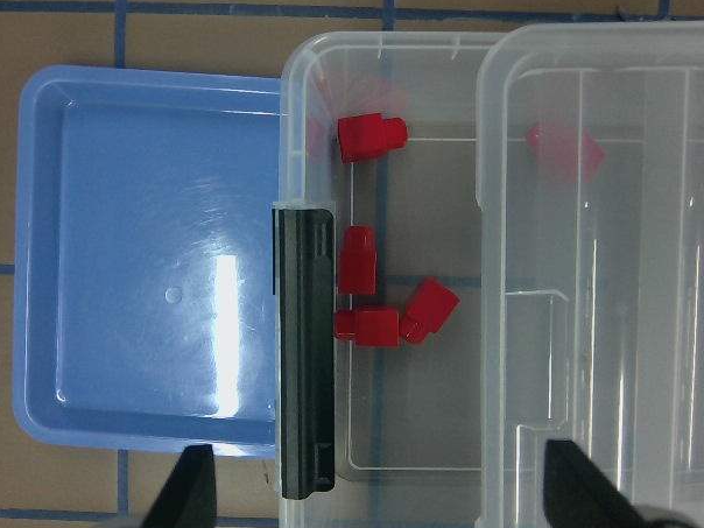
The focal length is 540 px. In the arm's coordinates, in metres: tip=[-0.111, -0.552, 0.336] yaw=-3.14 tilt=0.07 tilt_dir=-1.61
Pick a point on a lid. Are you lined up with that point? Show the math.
Lid: at (148, 167)
Going straight down, the gripper lands at: (351, 315)
Error right in the image ≈ -0.177 m
Error up in the image ≈ 0.130 m
Image right, in the arm's axes = (cos(yaw), sin(yaw)) = (cos(-3.14), sin(-3.14)) = (-1.000, -0.002)
Image up, in the arm's axes = (-sin(yaw), cos(yaw)) = (0.002, -1.000)
Move = error right × image right + error up × image up = -0.177 × (-1.000, -0.002) + 0.130 × (0.002, -1.000) = (0.177, -0.130) m
New position = tip + move = (-0.111, -0.552) + (0.177, -0.130) = (0.066, -0.682) m
Length of the move = √(0.177² + (-0.130)²) = 0.220 m
Lined up (within 0.02 m)? 0.220 ≥ 0.02, so no
